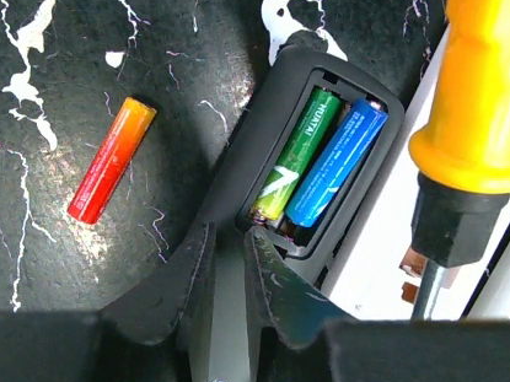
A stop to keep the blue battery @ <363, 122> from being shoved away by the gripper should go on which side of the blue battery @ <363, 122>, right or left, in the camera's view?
Right

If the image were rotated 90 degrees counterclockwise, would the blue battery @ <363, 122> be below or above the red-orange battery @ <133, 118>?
Above

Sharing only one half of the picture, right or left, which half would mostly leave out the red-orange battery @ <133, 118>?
Right

